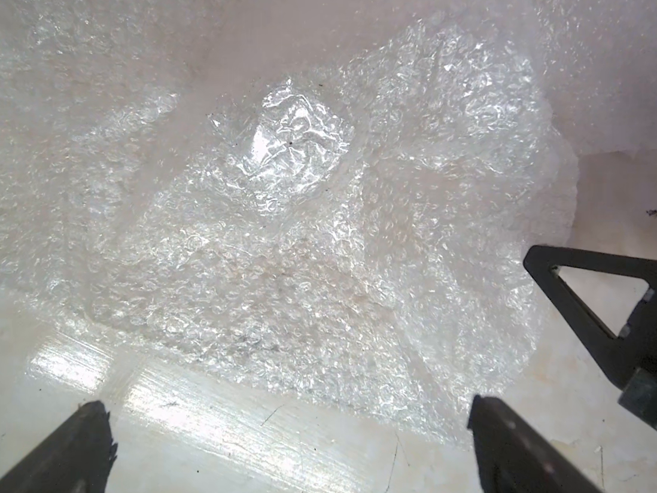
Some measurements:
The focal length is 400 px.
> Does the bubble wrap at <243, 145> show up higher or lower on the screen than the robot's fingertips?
higher
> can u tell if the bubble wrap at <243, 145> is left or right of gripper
left
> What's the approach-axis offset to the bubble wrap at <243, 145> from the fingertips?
about 168 millimeters
